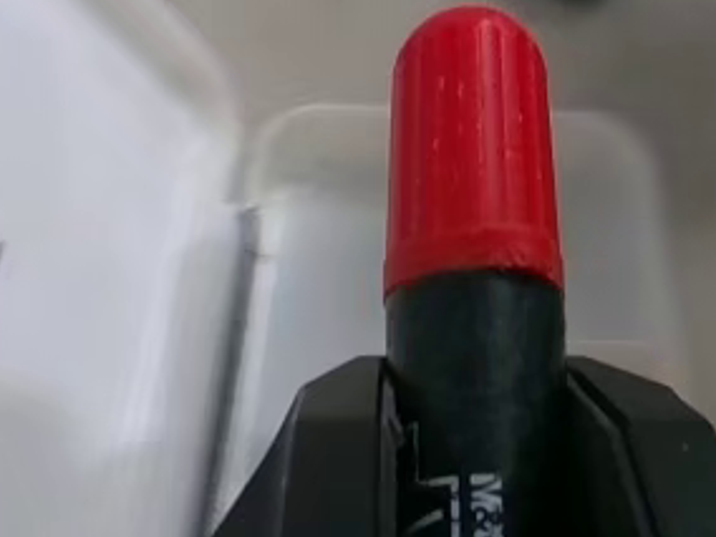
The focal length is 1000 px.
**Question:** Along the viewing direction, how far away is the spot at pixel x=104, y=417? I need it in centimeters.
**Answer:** around 17.8 centimeters

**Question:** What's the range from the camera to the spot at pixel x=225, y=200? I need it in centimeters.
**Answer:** around 21.8 centimeters

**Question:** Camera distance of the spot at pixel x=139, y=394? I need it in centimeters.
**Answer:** around 18.6 centimeters

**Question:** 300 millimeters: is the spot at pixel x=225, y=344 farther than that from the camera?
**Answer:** no

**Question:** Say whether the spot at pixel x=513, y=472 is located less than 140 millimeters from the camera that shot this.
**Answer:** yes

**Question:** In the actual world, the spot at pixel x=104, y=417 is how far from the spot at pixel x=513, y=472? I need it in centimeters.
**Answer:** around 11.4 centimeters

